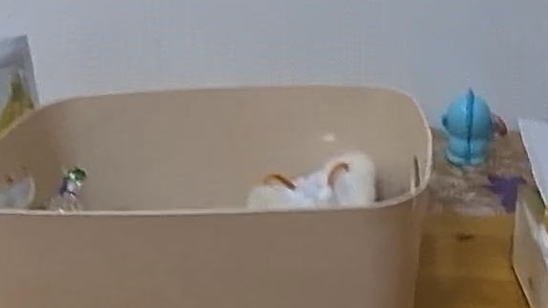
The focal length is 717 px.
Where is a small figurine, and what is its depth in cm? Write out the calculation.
Pixel: (470, 135)
Endpoints: (464, 94), (474, 166)
Size in pixels = sqrt((474 - 464)**2 + (166 - 94)**2) = 73 px
True size ~ 7.1 cm
Depth = focal length * true size / size in pixels = 717 * 7.1 / 73 = 69.7 cm
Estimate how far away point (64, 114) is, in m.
0.549
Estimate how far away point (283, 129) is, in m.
0.555
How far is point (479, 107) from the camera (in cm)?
66.1
